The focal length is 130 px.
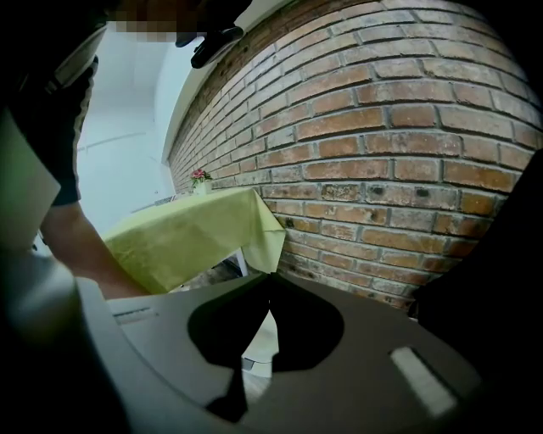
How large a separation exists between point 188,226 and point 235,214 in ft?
0.576

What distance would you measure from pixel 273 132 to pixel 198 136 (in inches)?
28.14

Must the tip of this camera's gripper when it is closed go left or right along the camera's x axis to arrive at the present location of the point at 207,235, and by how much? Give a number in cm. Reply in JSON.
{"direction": "left", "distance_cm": 20.5}

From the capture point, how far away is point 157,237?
0.275 metres

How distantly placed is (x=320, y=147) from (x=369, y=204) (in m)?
0.198

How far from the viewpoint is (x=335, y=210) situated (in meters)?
0.345

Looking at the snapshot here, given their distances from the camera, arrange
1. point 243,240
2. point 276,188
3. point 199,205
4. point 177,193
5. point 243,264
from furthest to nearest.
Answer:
point 177,193 → point 243,264 → point 243,240 → point 276,188 → point 199,205

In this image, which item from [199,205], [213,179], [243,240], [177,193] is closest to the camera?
[199,205]

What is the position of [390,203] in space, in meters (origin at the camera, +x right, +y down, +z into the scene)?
(0.282, -0.022, 0.240)

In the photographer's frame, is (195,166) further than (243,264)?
Yes

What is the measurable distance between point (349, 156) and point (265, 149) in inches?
11.18

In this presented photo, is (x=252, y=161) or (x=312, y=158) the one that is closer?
(x=312, y=158)

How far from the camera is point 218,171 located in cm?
71.8

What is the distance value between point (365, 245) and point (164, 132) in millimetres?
1933

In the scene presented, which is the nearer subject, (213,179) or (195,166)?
(213,179)

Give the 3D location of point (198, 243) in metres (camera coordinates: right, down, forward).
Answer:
(-0.231, 0.100, 0.369)

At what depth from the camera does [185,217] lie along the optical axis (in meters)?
0.339

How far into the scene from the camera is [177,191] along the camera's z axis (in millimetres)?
1961

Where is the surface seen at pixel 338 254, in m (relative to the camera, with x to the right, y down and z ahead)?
(0.219, 0.139, 0.380)

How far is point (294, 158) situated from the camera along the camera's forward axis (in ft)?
1.238

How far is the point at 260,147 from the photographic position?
17.86 inches

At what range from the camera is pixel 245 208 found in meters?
0.512

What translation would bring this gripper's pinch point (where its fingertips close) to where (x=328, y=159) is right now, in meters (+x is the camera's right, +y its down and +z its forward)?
(0.159, -0.194, 0.207)

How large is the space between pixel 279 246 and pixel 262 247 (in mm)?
89

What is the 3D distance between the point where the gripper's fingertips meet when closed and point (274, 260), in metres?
0.464

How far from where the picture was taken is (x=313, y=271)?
1.568ft

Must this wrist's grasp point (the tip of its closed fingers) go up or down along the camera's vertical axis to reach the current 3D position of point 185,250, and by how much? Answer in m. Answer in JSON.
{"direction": "down", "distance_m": 0.063}
